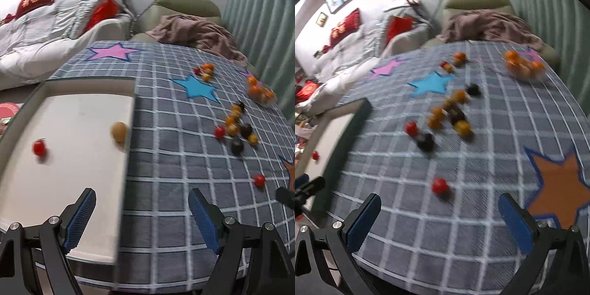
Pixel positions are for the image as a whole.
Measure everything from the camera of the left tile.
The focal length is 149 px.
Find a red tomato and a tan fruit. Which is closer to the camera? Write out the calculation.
Red tomato: at (39, 147), depth ≈ 16.9 cm
Tan fruit: at (118, 131), depth ≈ 19.4 cm
Comparison: 16.9 < 19.4
Closer to the camera: red tomato
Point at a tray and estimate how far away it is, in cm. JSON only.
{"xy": [82, 178], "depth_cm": 17.0}
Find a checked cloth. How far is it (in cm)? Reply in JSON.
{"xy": [164, 159], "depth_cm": 19.9}
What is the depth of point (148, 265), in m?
0.121
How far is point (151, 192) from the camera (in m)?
0.171
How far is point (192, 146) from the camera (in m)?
0.217
